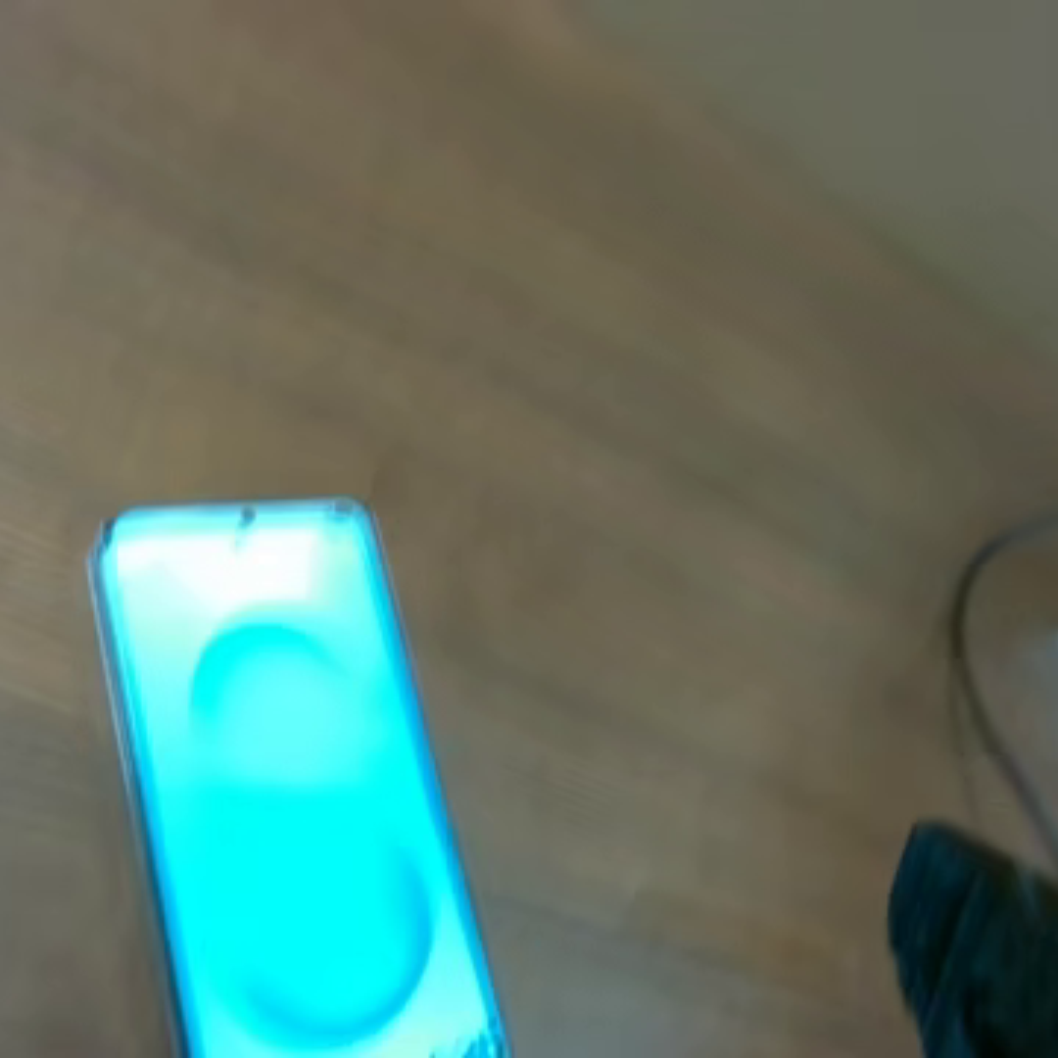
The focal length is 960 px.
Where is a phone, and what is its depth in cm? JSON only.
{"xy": [324, 956], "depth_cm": 20.1}
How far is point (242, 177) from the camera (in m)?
0.291
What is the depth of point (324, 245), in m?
0.297
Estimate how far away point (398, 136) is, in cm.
33.8
